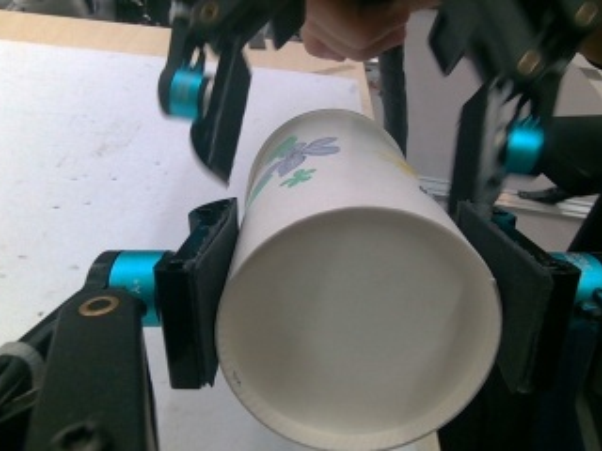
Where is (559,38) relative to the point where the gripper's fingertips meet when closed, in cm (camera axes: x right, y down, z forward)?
(6.3, -6.1, 0.5)

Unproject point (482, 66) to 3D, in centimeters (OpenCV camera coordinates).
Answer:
(5.8, -5.0, 12.7)

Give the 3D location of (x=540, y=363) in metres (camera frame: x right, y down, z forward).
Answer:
(0.046, 0.027, 0.077)

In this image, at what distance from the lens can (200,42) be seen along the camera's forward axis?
0.404ft

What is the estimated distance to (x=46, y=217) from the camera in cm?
26.8

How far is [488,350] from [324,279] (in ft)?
0.12

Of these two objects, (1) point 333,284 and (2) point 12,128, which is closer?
(1) point 333,284

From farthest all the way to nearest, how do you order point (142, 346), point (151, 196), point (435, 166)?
point (435, 166) > point (151, 196) > point (142, 346)

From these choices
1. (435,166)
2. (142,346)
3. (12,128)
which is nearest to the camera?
(142,346)

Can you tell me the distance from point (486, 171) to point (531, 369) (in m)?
0.06

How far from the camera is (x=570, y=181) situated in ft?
0.97

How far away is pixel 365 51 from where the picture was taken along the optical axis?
18.8 centimetres

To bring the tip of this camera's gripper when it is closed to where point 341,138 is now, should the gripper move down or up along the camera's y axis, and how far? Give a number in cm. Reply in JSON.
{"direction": "up", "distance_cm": 3.1}

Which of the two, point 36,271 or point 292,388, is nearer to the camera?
point 292,388

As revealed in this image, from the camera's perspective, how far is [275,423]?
0.08m

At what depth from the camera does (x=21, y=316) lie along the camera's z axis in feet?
0.72

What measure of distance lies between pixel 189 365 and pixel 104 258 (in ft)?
0.09

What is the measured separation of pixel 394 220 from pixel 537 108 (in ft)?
0.25

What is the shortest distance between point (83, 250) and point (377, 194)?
0.23m

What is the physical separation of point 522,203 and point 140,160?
3.736ft

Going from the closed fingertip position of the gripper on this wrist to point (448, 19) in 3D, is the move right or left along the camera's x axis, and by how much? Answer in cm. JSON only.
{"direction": "right", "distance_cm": 3.9}

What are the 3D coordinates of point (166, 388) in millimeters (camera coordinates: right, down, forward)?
(-66, 80, 201)

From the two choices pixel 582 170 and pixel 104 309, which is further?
pixel 582 170

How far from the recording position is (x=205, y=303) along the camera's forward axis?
0.08 meters

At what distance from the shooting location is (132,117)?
350mm

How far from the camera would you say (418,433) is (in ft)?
0.27

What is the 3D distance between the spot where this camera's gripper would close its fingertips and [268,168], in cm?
3.4
